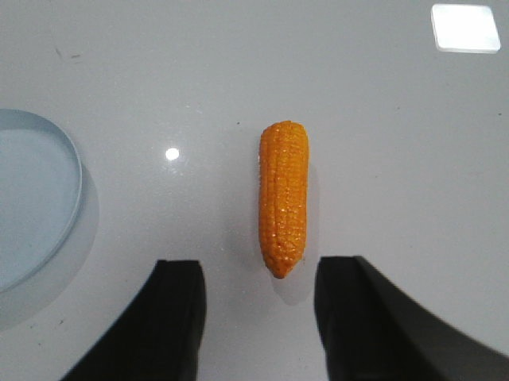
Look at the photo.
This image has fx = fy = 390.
Suppose the camera sits at the origin with axes x right, y down, z forward. Where, in centimeters, is the corn?
(2.7, -3.3, 32.9)
